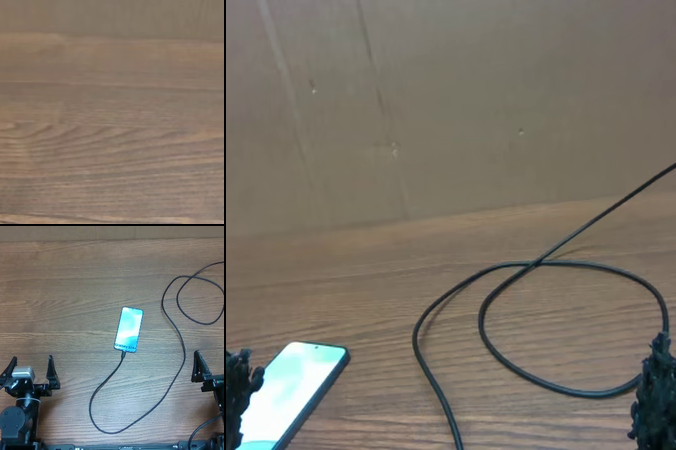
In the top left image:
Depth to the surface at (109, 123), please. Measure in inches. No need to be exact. Looks like 16 inches.
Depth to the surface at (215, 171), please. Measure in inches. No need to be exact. Looks like 14 inches.
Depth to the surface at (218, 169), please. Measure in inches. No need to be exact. Looks like 14 inches.
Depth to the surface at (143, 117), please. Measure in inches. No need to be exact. Looks like 17 inches.
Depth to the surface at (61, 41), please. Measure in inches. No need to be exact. Looks like 23 inches.
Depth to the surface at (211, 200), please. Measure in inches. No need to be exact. Looks like 13 inches.
